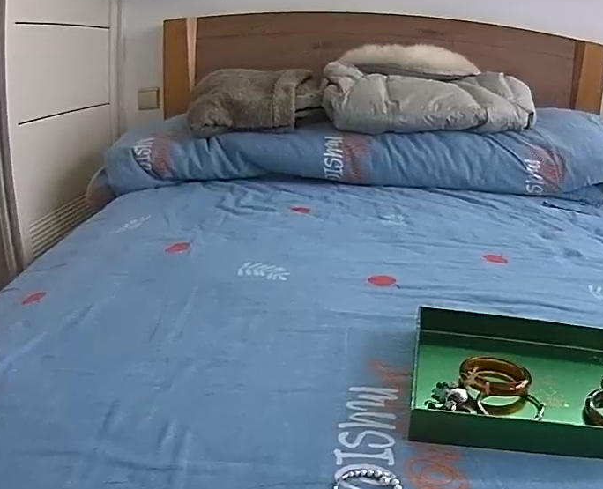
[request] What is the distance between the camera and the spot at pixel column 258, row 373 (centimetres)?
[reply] Roughly 55.8cm from the viewpoint.
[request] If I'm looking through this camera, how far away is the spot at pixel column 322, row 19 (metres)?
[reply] Roughly 1.798m.
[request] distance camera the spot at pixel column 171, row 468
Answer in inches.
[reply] 16.6in.
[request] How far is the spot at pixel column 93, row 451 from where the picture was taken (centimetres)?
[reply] It's about 44.4cm away.
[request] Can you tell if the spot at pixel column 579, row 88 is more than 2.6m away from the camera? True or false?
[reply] false
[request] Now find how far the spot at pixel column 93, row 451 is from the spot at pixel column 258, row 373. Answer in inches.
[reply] About 7.6in apart.
